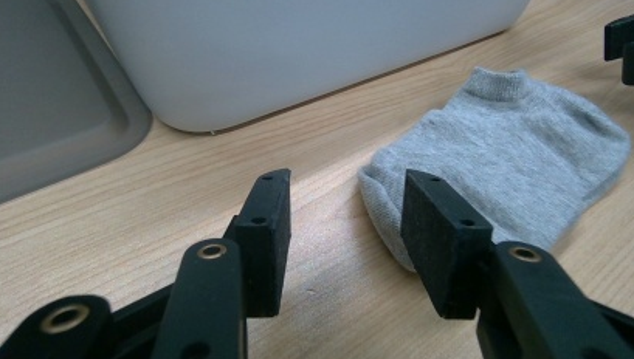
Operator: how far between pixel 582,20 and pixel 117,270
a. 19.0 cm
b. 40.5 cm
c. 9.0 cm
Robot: b
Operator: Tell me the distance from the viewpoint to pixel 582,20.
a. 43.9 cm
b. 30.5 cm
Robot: b
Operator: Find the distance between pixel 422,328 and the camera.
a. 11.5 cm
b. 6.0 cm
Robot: a
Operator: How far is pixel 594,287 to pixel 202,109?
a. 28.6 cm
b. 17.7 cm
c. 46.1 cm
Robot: b
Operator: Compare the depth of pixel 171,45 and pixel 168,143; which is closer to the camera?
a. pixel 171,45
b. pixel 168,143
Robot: a
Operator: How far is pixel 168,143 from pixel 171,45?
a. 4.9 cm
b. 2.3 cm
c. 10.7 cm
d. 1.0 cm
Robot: a
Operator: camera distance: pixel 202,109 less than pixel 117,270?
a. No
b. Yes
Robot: a
